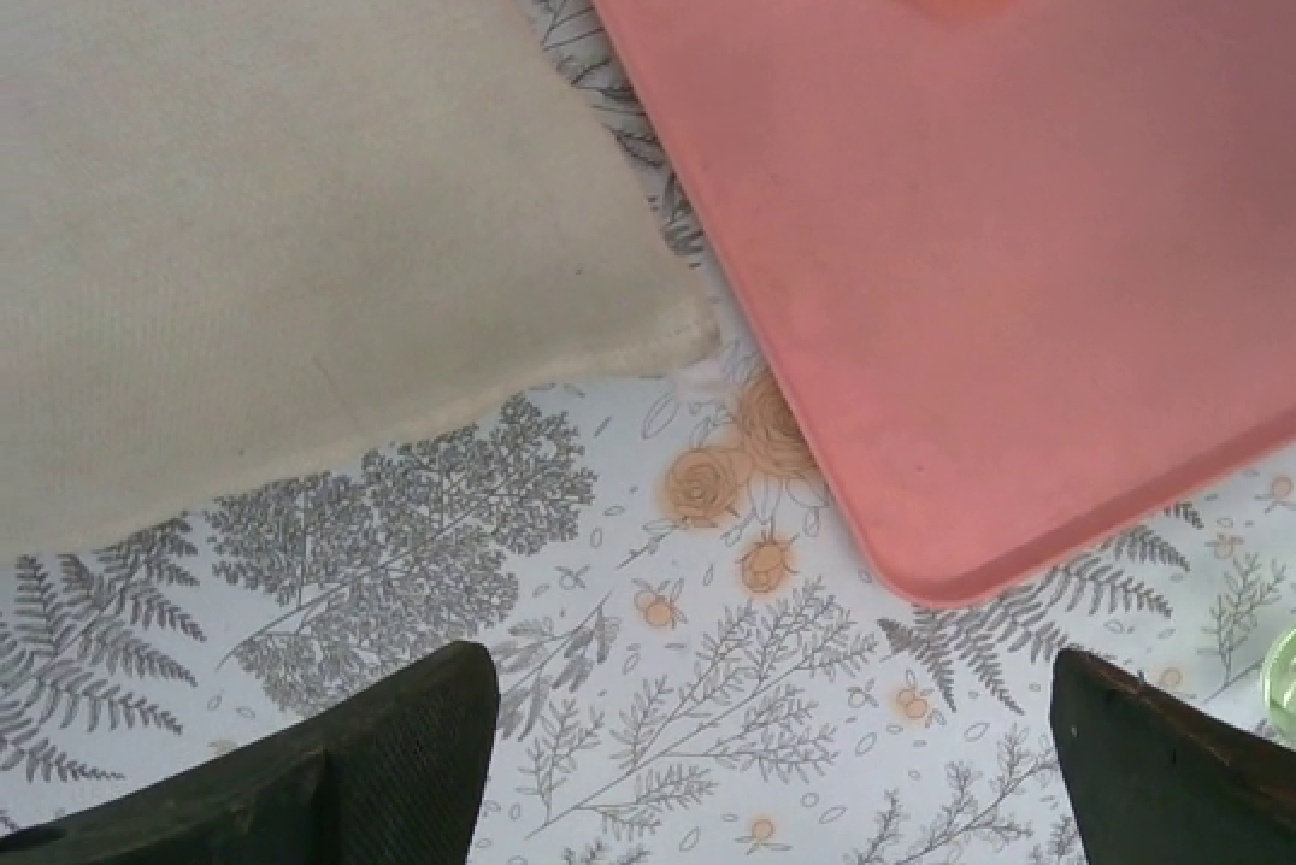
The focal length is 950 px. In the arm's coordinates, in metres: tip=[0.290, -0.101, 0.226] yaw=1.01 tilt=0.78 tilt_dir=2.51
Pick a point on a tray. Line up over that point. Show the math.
Tray: at (1061, 234)
Spot straight below the gripper: (736, 544)
Offset right in the picture: about 0.123 m
Offset up in the picture: about 0.118 m
Picture right, in the arm's axes = (cos(yaw), sin(yaw)) = (cos(1.01), sin(1.01)) = (0.532, 0.847)
Picture up, in the arm's axes = (-sin(yaw), cos(yaw)) = (-0.847, 0.532)
Move = offset right * picture right + offset up * picture up = 0.123 * (0.532, 0.847) + 0.118 * (-0.847, 0.532) = (-0.035, 0.167) m
Goal = tip + move = (0.290, -0.101) + (-0.035, 0.167) = (0.255, 0.066) m
Length of the move = sqrt((-0.035)^2 + 0.167^2) = 0.171 m
Lined up to begin with (within 0.02 m)? 0.171 >= 0.02, so no
